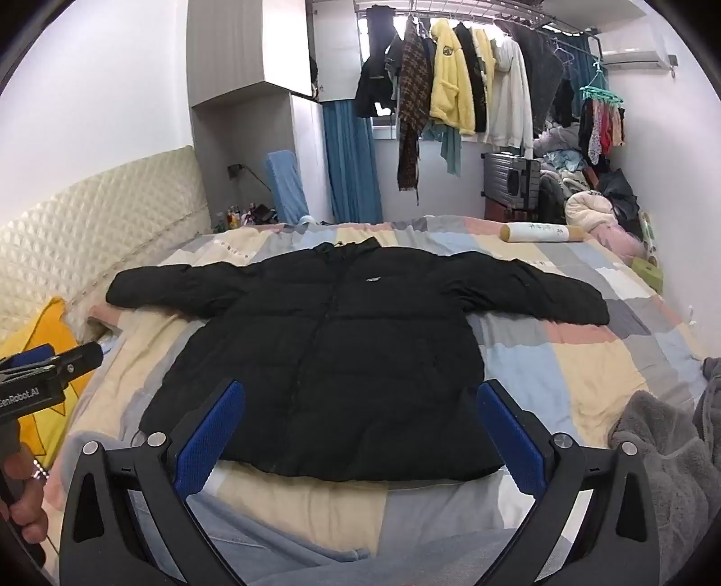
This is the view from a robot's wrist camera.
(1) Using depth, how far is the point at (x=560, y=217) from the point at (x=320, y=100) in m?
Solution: 2.05 m
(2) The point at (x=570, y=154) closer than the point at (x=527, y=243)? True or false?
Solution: false
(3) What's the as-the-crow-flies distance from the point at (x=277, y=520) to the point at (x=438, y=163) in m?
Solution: 2.50 m
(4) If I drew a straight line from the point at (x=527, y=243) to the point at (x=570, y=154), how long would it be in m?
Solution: 1.40 m
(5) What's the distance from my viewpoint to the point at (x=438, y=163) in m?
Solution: 2.12 m
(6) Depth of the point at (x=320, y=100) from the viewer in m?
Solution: 1.77 m
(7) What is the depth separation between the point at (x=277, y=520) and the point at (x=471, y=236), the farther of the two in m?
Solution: 0.68 m
